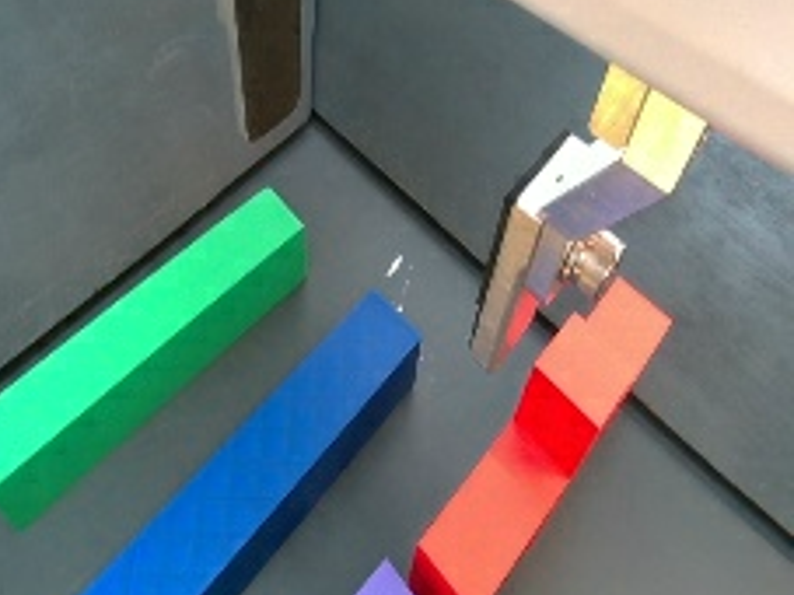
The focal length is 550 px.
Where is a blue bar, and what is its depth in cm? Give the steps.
Pixel: (250, 498)
Endpoints: (201, 474), (282, 541)
Span in pixels = √((282 - 201)² + (541 - 474)²) = 105 px
True span ≈ 4.9 cm
Distance = focal length · true span / span in pixels = 550 · 4.9 / 105 = 25.7 cm
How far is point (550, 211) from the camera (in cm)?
11.1
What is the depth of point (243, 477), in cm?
26.0
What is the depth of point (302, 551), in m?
0.282
